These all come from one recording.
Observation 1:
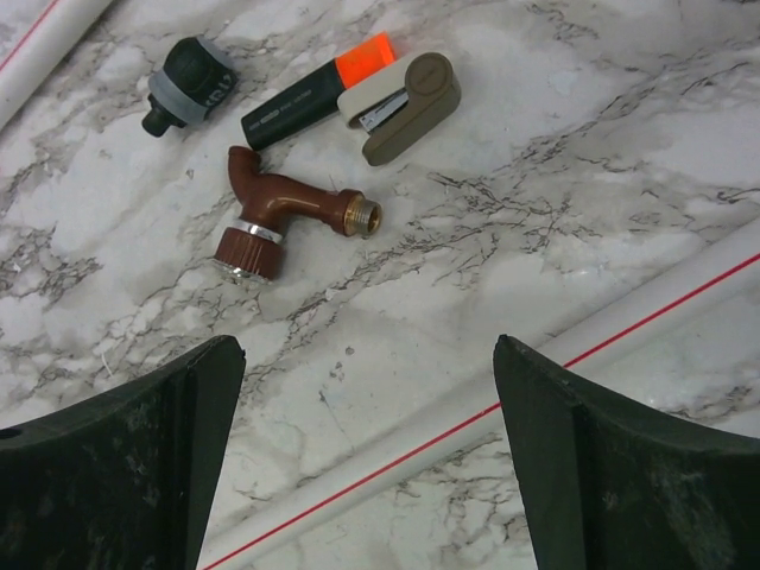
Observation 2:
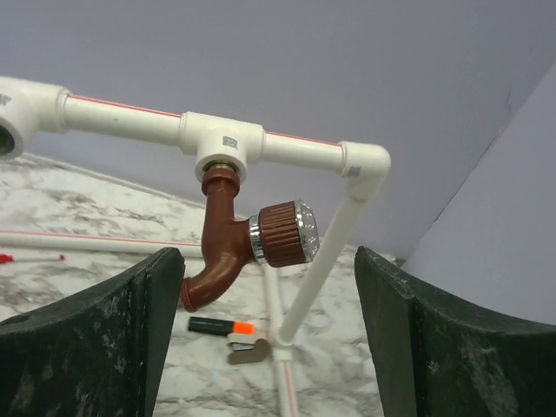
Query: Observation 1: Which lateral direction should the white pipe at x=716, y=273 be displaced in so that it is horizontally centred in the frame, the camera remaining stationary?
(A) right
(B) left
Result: (B) left
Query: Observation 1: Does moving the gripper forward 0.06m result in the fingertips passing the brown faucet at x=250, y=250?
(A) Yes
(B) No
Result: (B) No
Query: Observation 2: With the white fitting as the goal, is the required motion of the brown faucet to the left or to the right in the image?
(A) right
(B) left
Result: (A) right
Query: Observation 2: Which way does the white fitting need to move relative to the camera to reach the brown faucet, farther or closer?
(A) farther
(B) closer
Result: (B) closer
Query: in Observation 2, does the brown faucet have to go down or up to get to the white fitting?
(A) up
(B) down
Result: (A) up
